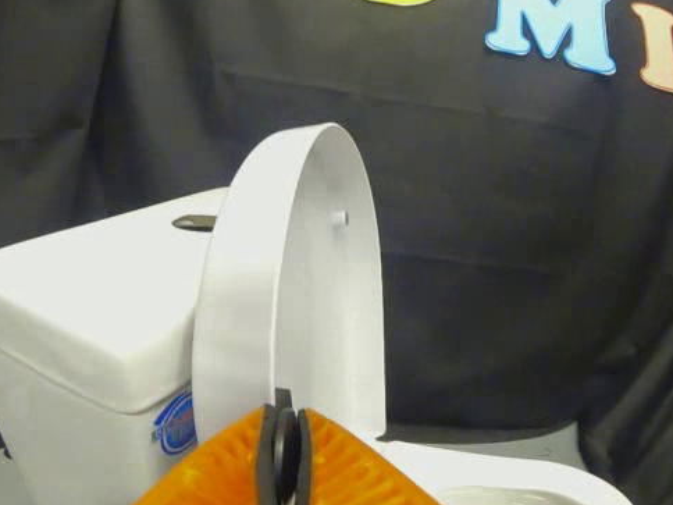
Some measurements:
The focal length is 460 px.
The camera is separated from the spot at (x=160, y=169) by 94.4 centimetres.
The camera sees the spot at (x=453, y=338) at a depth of 107.1 centimetres.
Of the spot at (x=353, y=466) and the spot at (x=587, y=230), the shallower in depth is the spot at (x=353, y=466).
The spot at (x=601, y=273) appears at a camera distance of 102.4 centimetres.
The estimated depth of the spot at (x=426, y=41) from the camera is 93.8 centimetres.
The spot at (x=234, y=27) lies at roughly 90.5 centimetres from the camera.
